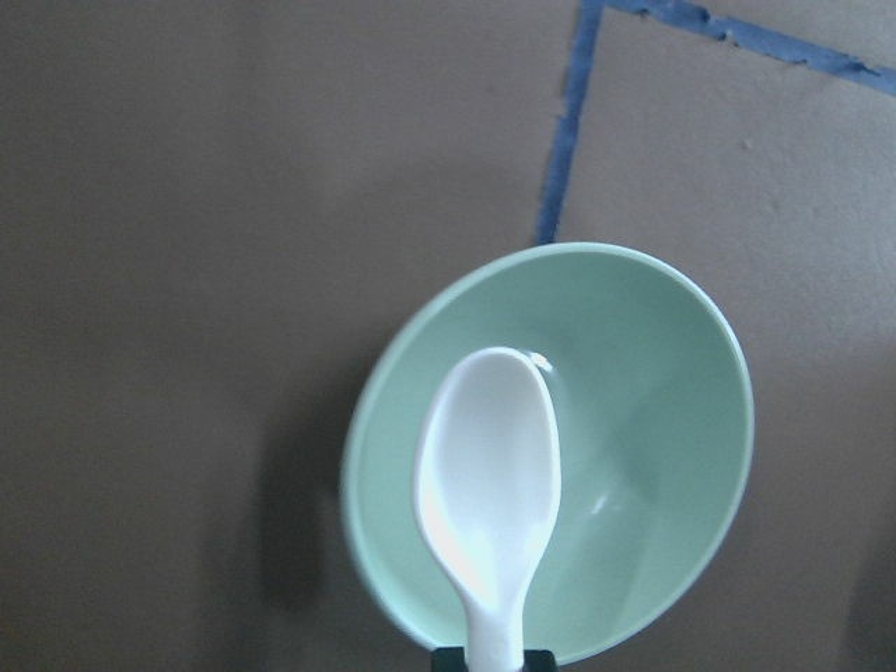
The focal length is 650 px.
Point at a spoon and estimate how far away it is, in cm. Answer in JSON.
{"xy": [486, 475], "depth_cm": 14.7}
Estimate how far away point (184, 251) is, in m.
0.210
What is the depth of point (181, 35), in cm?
20.1
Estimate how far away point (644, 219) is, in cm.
25.4
